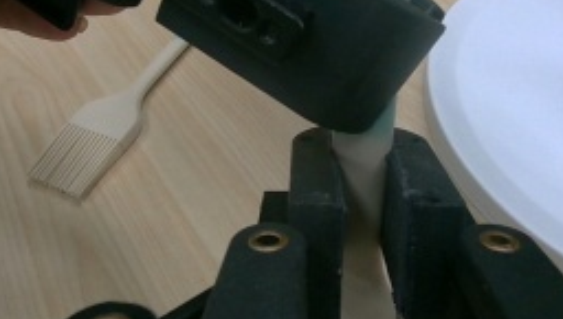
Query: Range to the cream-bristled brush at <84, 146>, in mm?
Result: around 215 mm
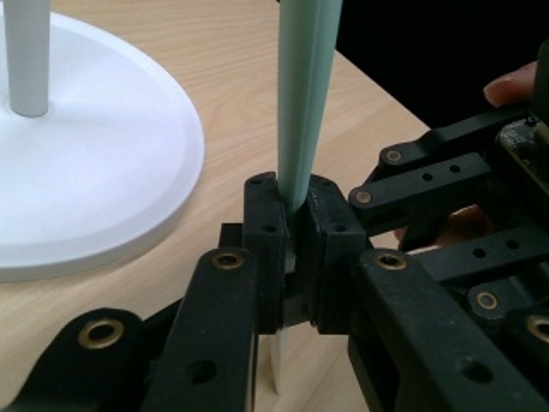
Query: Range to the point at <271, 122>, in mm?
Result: around 323 mm
